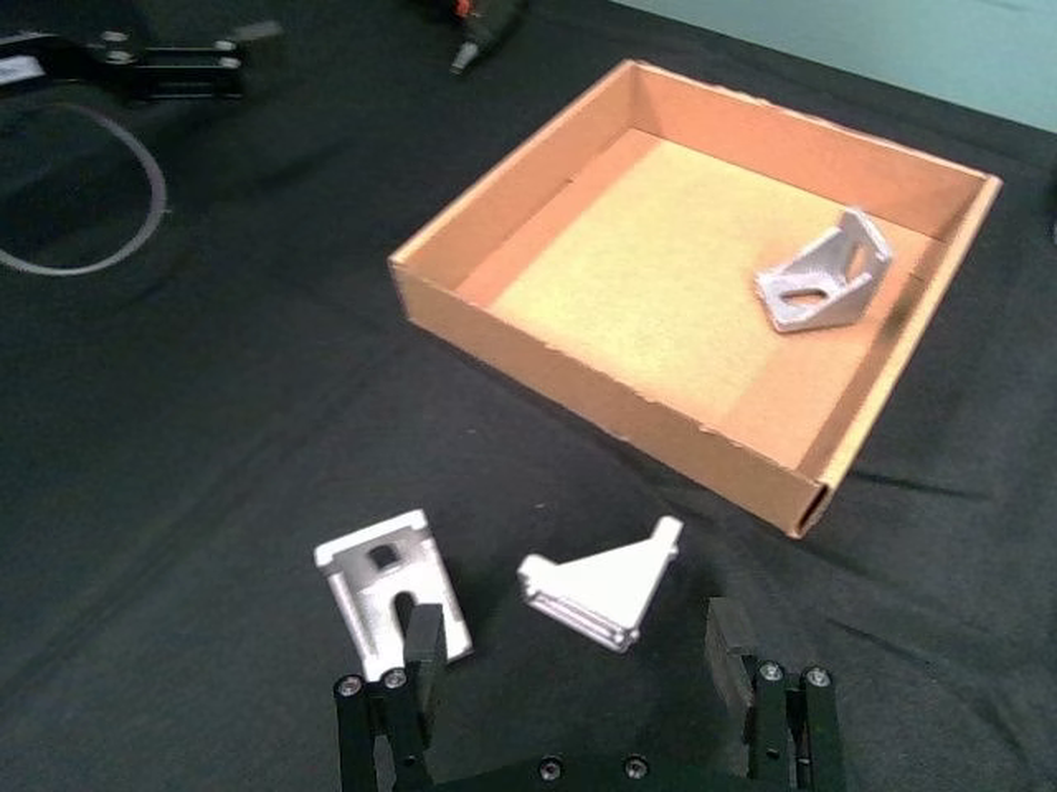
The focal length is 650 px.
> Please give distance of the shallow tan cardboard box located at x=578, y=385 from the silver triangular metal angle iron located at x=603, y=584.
Approximately 3.4 inches.
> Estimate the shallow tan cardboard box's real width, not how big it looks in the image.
Approximately 8.0 inches.
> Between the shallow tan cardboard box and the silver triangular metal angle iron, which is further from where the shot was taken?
The shallow tan cardboard box.
